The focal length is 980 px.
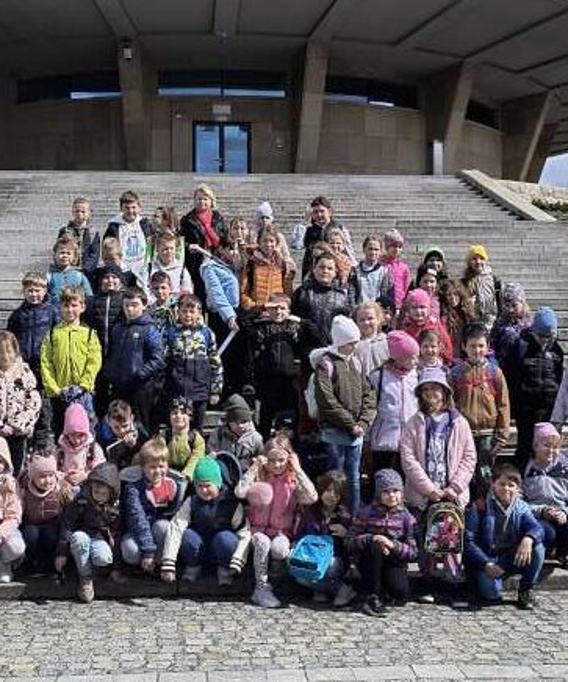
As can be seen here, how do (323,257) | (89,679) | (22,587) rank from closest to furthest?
(89,679)
(22,587)
(323,257)

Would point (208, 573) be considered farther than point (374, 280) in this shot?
No

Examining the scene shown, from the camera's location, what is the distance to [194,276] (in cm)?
1000

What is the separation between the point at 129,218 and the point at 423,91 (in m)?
24.4

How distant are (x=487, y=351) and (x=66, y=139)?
25.9m

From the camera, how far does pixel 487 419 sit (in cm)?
753

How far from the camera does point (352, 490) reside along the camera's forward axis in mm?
7344

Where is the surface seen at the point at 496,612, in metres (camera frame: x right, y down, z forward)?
(1.39, 1.78, 6.51)

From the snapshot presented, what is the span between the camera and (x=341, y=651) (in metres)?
5.71

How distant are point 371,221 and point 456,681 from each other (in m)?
11.8

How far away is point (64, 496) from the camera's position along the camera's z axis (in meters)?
6.89

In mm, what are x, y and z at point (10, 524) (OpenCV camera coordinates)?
(-1884, 1264, 6771)

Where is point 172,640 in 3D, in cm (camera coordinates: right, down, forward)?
(-66, 178, 589)

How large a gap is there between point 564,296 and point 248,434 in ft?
21.6

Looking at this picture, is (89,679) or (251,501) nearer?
(89,679)

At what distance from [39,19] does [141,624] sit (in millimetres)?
24664

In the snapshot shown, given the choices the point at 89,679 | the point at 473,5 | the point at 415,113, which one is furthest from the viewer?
the point at 415,113

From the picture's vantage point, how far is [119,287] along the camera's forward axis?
8.47 metres

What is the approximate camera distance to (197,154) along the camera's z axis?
101 ft

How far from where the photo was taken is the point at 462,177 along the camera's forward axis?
849 inches

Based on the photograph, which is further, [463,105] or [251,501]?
[463,105]

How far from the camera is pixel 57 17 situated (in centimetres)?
2752

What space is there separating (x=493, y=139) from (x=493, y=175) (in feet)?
4.37
